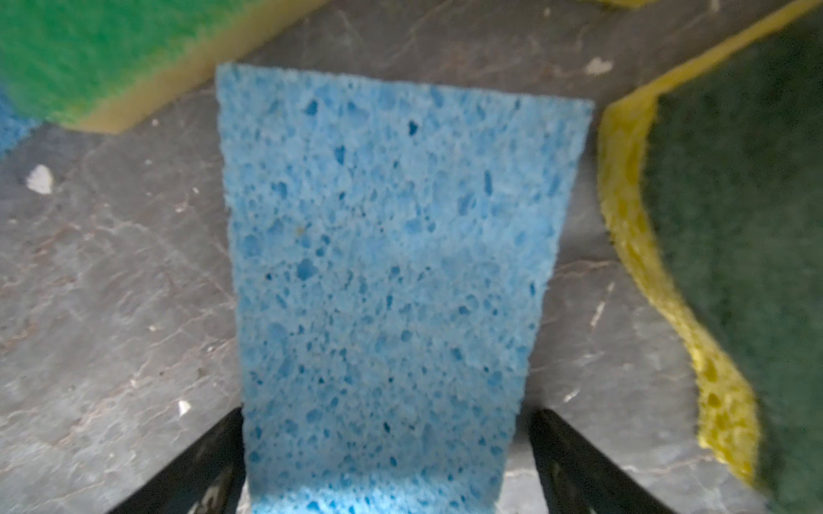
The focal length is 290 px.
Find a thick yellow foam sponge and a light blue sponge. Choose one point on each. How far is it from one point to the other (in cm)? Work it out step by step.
Thick yellow foam sponge: pixel (727, 423), depth ≈ 8.4 cm
Light blue sponge: pixel (398, 191), depth ≈ 6.4 cm
Difference in the image plane ≈ 11.3 cm
Depth difference = 8.4 - 6.4 = 2.0 cm
Straight-line distance = √(difference in the image plane² + depth difference²) = √(11.3² + 2.0²) = 11.5 cm
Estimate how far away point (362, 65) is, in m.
0.069
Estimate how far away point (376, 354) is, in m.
0.074
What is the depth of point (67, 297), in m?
0.085
